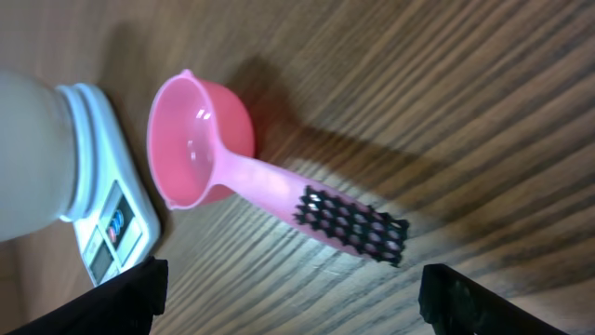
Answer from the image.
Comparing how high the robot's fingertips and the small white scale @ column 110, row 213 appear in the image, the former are lower.
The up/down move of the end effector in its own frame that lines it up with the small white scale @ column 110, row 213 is 8.1 centimetres down.
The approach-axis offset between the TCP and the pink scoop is 9.8 centimetres.
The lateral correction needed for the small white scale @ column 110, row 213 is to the left.
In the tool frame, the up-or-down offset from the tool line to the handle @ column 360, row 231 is 0.9 centimetres up.
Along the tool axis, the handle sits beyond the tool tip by 1.2 centimetres.
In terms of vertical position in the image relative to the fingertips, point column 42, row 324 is further down.
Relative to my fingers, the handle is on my right.
